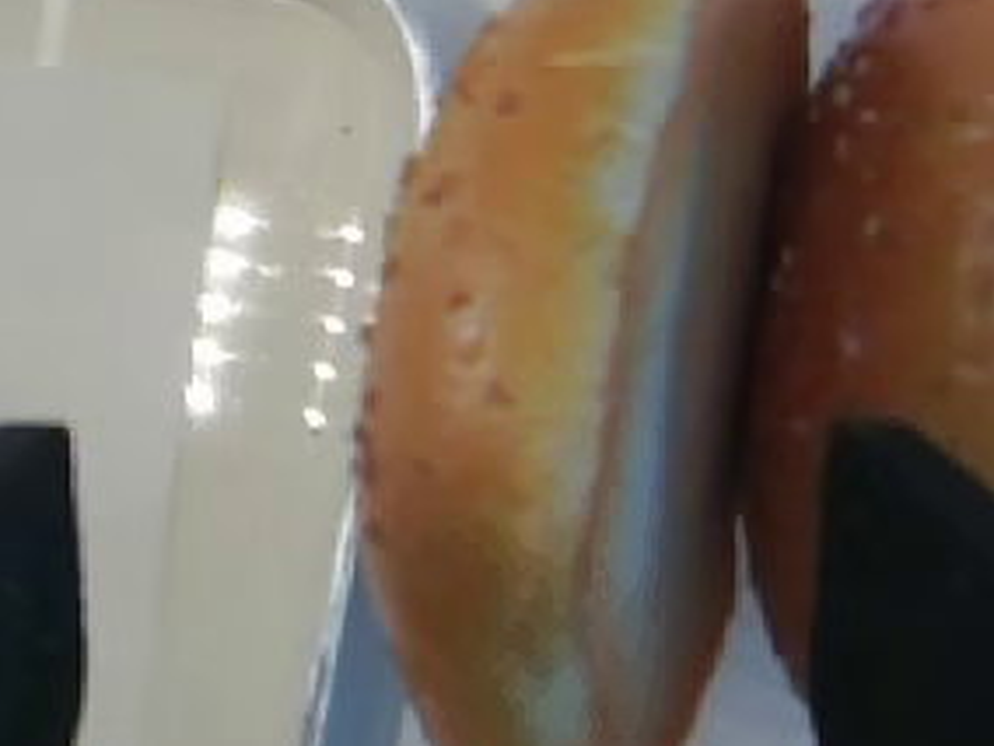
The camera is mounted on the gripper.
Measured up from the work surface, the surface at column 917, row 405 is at 9 centimetres.
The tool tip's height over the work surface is 12 centimetres.
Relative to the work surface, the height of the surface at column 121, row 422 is 0 centimetres.
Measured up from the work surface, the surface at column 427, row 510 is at 11 centimetres.
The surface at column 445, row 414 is 11 centimetres above the work surface.
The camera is 25 centimetres above the work surface.
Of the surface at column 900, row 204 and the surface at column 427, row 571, the surface at column 900, row 204 is lower.
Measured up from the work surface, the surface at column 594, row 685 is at 10 centimetres.
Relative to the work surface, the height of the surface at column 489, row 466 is 11 centimetres.
